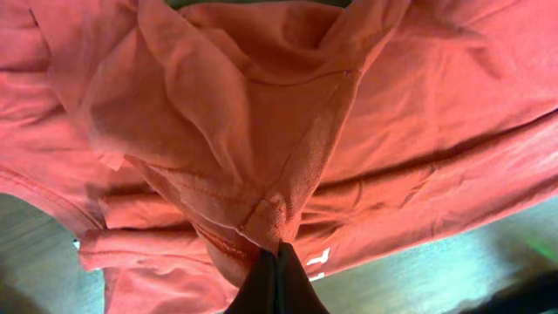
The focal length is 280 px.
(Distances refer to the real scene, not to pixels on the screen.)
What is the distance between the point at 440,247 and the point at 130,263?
31.3 centimetres

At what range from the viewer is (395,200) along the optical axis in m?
0.27

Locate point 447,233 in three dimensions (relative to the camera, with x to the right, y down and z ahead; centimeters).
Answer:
(17.2, 7.8, 28.8)

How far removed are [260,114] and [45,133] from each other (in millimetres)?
164

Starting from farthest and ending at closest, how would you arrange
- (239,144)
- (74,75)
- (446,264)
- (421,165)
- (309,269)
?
(446,264), (309,269), (421,165), (74,75), (239,144)

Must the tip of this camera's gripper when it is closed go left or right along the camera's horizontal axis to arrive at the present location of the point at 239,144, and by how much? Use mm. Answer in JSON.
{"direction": "left", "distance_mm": 23}

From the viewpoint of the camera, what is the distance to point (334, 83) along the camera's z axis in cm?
19.3

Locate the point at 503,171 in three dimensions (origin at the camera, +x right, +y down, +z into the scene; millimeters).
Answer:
(222, 14, 278)

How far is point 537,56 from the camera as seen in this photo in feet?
0.79

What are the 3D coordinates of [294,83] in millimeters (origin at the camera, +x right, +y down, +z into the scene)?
(10, -52, 196)

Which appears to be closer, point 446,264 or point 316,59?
point 316,59

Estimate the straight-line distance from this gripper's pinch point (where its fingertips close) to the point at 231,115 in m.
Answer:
0.10

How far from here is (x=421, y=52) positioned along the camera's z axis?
227 mm

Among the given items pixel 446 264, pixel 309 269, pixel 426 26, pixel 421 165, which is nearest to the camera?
pixel 426 26

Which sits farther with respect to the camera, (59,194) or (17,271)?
(17,271)

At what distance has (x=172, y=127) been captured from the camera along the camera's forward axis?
0.18 meters

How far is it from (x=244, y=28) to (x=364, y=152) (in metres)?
0.14

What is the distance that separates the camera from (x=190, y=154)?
0.563 ft

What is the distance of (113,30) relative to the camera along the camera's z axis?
18.7 cm

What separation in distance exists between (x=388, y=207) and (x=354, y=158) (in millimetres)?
60

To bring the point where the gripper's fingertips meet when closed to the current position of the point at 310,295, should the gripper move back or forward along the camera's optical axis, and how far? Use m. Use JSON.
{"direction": "back", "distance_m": 0.034}

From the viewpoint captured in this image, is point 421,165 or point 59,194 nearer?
point 59,194

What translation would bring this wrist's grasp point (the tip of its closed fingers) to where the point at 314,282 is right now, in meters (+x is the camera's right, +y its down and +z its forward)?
(0.038, 0.101, 0.209)

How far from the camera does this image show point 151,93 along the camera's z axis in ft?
0.61

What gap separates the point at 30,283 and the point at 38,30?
0.725 ft

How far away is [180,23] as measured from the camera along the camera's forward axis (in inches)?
7.22

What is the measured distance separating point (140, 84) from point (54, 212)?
0.14 m
